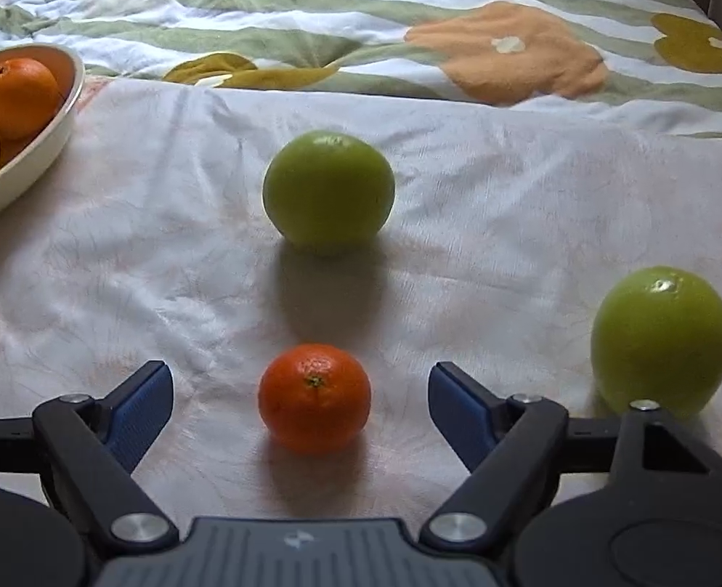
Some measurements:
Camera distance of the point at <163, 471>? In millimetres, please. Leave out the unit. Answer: 173
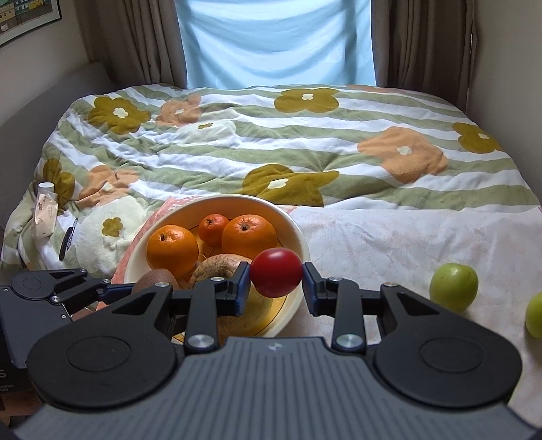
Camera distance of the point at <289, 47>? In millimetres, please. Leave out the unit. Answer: 1173
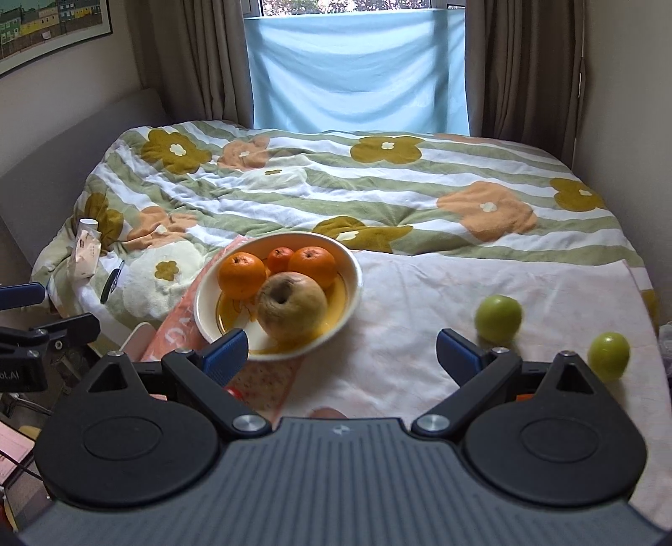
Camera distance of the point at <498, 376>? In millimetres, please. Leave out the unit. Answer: 72
